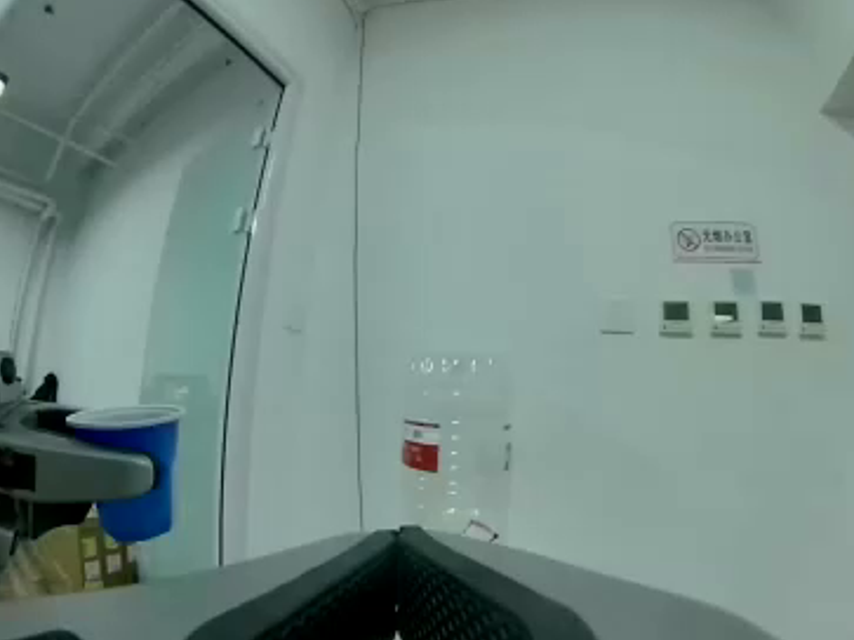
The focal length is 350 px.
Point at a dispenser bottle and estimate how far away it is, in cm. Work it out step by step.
Pixel: (455, 441)
Edge pixels: (403, 444), (509, 444)
Apparent span = 509 - 403 = 106 px
True span ≈ 22.7 cm
Distance = focal length · true span / apparent span = 350 · 22.7 / 106 = 75.0 cm
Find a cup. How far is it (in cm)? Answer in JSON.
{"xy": [137, 516], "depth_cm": 17.8}
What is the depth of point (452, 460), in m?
0.705
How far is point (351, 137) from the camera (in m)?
1.324
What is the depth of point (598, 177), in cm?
91.4
